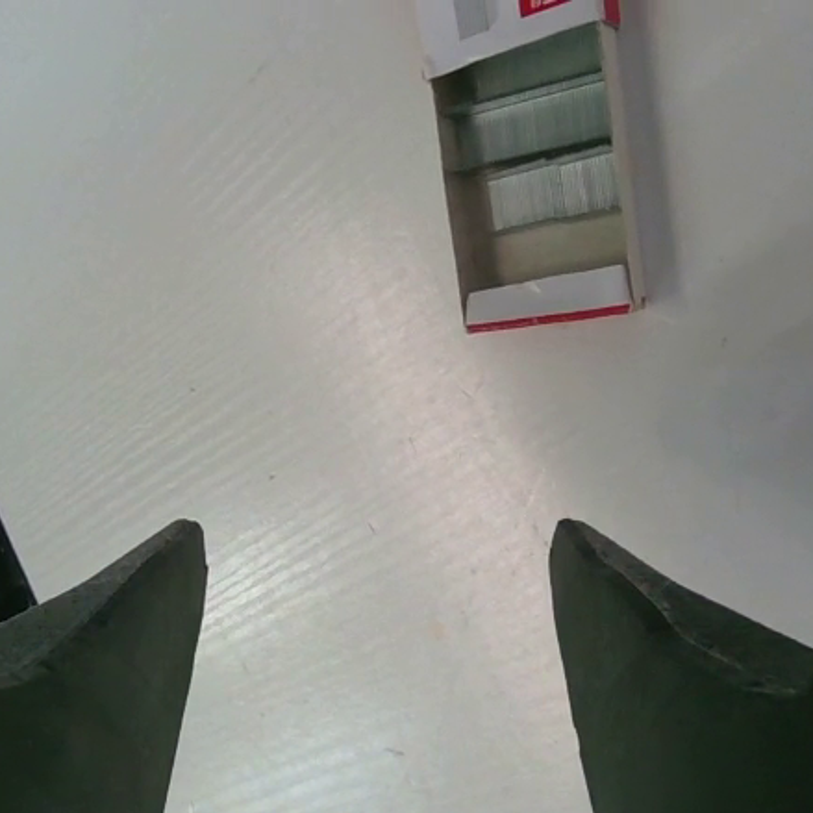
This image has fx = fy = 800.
**Estimate how far the box at pixel (525, 65) sits to the left or right of the gripper tips. [centimetres]**
right 3.1 cm

**How far is the box at pixel (525, 65) in front of your fingers, counting only the direction they point? [centimetres]**
8.3 cm

